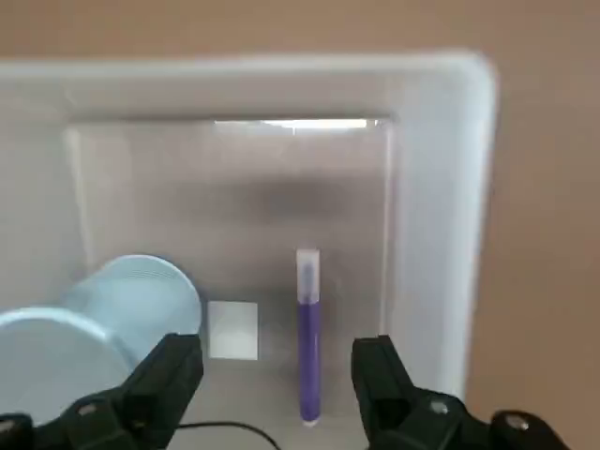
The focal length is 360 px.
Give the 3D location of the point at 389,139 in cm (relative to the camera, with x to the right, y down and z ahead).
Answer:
(5.7, -5.9, 23.8)

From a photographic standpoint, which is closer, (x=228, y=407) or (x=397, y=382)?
(x=397, y=382)

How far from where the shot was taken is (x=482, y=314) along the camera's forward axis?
0.262 metres

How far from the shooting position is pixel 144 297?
21.4 cm

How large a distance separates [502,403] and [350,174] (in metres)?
0.212

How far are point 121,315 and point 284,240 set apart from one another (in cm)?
11.1

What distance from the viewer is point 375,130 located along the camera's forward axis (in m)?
0.237

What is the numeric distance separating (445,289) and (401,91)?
13.9cm

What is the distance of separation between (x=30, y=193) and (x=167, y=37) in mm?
127

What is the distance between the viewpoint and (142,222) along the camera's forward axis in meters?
0.251

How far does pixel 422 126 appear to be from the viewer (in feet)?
0.774

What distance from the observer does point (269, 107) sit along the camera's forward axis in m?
0.231

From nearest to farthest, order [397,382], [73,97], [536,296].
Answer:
1. [397,382]
2. [73,97]
3. [536,296]

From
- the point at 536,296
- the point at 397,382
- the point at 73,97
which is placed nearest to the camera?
the point at 397,382

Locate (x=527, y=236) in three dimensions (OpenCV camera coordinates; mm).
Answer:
(156, 5, 250)

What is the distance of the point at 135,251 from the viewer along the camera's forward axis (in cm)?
25.5

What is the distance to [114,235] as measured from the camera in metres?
0.253

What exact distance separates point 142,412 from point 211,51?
210 millimetres

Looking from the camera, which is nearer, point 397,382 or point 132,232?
point 397,382

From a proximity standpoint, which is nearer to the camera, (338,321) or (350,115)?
(350,115)

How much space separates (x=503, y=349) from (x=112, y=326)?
0.262m

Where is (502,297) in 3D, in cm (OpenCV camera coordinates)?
(14.3, 5.0, 25.9)

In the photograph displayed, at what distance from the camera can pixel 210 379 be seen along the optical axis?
27.5 centimetres
